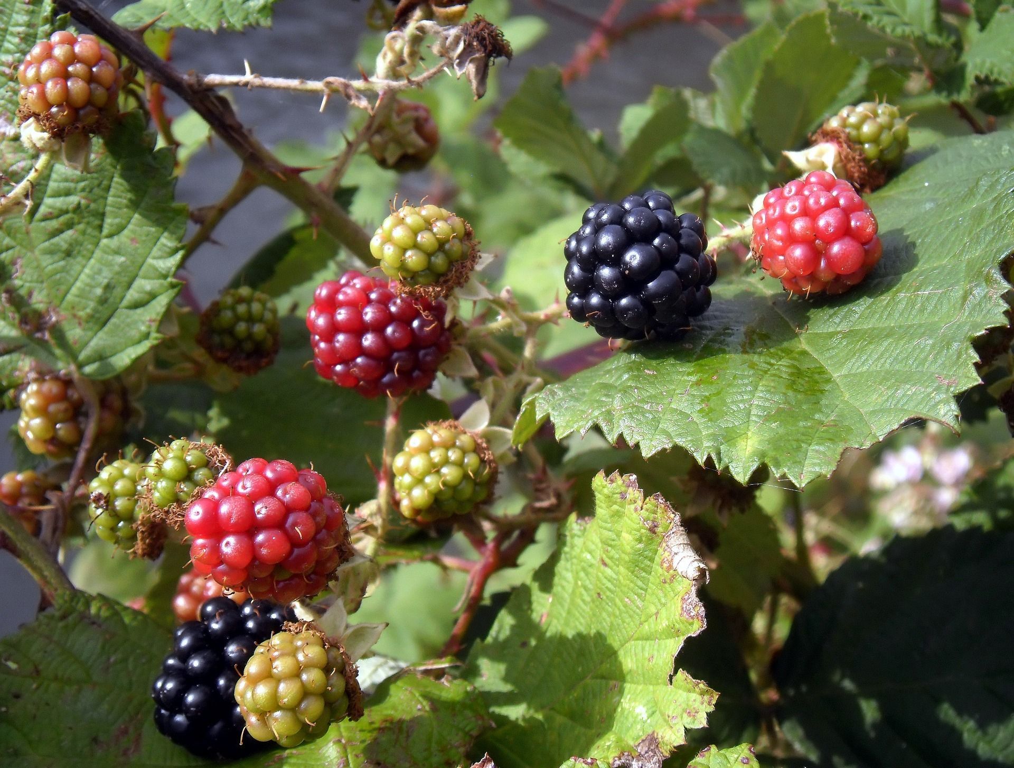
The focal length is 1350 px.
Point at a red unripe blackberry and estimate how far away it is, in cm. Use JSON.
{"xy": [269, 531], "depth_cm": 15.2}
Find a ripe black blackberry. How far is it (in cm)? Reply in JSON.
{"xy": [212, 676], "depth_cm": 16.5}
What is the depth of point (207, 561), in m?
0.154
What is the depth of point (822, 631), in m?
0.209
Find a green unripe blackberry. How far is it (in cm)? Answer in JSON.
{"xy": [296, 688], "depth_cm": 14.9}
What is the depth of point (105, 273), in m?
0.194
